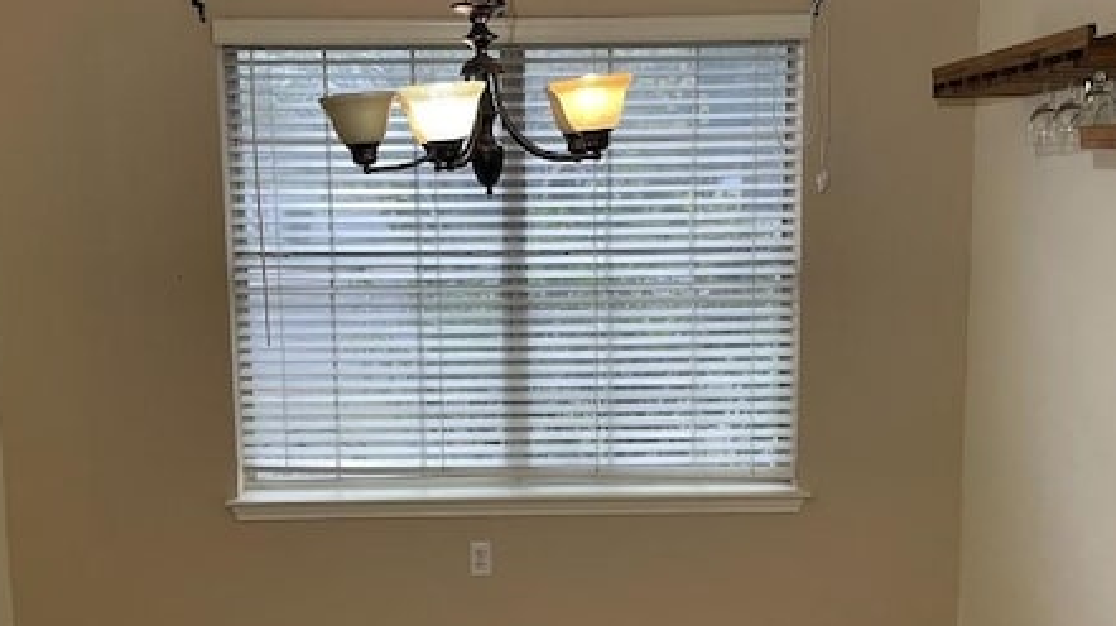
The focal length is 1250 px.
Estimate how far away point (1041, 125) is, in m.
3.381
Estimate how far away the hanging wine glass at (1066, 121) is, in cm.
324.4
